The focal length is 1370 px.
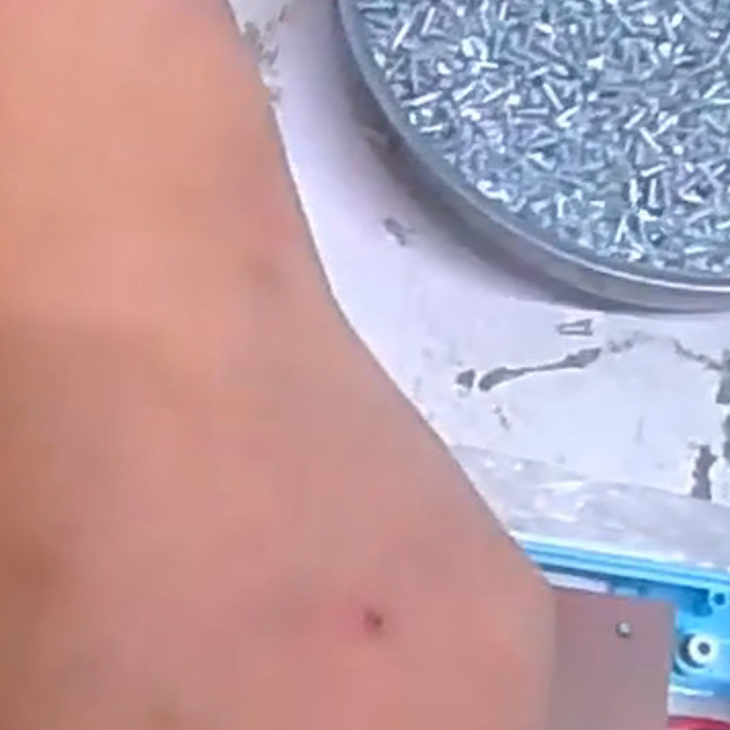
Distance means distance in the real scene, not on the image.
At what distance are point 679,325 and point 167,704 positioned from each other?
150 mm

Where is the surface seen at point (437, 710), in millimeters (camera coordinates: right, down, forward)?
(8, 38, 153)

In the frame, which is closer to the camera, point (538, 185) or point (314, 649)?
point (314, 649)

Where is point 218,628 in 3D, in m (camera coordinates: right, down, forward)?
(-0.015, 0.028, 0.147)

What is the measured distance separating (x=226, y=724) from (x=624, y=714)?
8.0cm

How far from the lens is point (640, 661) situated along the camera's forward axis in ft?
0.67

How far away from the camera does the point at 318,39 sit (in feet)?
0.91

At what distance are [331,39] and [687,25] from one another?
72mm

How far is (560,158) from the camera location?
26.4 cm

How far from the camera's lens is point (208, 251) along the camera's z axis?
17.1 centimetres

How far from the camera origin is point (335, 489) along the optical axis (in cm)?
16.4

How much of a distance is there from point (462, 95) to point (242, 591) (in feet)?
0.46

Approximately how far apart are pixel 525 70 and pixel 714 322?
0.06m

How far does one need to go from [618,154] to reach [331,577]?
13.7cm

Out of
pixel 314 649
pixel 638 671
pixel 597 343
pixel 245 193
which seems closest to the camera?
pixel 314 649

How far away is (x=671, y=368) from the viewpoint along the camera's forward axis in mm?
260

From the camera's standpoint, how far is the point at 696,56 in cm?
27.2

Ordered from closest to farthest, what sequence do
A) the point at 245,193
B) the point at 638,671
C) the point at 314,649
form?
the point at 314,649
the point at 245,193
the point at 638,671

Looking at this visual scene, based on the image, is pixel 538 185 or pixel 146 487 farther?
pixel 538 185

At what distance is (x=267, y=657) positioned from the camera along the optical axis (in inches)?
5.81

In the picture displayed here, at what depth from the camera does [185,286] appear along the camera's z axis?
167mm

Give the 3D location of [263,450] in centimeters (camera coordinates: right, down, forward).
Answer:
(-1.2, 1.0, 16.2)

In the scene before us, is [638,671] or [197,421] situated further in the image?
[638,671]
